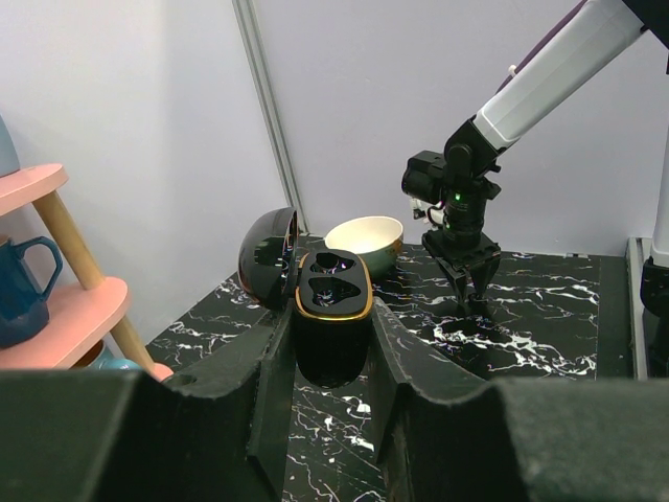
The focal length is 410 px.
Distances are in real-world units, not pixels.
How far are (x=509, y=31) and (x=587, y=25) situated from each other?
1.112 ft

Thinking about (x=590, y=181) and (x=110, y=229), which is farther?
(x=590, y=181)

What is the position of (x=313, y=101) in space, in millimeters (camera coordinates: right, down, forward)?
(-51, -339, 901)

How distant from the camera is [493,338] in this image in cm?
58.9

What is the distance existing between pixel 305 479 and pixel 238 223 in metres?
0.599

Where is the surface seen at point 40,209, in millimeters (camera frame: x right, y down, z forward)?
(-358, -55, 487)

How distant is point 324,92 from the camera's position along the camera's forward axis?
2.879 feet

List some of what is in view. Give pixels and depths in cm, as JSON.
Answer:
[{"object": "case", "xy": [332, 286], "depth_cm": 13.0}]

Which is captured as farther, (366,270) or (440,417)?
(366,270)

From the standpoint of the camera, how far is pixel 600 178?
71.0cm

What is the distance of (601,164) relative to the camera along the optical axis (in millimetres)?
699

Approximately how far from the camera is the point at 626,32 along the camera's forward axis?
0.360 metres

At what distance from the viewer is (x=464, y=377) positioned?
78 mm

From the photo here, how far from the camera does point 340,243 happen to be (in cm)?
82.6

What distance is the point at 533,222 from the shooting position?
0.803 m

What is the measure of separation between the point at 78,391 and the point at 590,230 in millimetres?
885

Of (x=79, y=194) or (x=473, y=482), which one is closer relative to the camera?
(x=473, y=482)

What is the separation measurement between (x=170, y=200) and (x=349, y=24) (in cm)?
48.1
